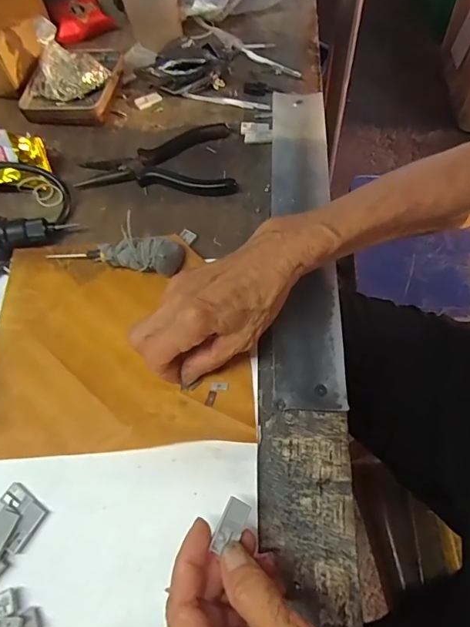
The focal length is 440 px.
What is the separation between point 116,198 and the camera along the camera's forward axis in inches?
16.27

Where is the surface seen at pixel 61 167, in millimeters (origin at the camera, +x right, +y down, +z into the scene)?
(-179, -151, 444)

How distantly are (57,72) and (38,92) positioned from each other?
0.118ft

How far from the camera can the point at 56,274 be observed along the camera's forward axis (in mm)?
372

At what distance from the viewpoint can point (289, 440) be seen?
0.30m

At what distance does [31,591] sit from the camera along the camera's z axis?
265 millimetres

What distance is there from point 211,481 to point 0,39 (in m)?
0.49

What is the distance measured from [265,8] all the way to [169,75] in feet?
0.62

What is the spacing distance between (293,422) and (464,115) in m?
1.40

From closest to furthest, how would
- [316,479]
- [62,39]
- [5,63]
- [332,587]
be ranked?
[332,587], [316,479], [5,63], [62,39]

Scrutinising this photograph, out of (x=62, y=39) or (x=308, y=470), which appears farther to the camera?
(x=62, y=39)

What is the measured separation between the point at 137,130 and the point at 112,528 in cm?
38.2

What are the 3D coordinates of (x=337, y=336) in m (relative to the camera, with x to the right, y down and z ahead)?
(0.074, 0.016, 0.320)

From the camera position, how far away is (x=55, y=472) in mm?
296

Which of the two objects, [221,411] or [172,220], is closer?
[221,411]

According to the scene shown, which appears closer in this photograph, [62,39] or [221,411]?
[221,411]

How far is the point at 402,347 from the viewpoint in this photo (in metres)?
0.43

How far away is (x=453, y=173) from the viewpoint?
0.993 ft

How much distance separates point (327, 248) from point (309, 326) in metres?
0.07

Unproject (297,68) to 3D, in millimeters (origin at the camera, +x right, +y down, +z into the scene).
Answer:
(69, -274, 483)

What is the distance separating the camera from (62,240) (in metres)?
0.39

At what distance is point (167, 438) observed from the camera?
29.9 cm

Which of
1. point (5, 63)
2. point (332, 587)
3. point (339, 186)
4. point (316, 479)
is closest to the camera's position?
point (332, 587)
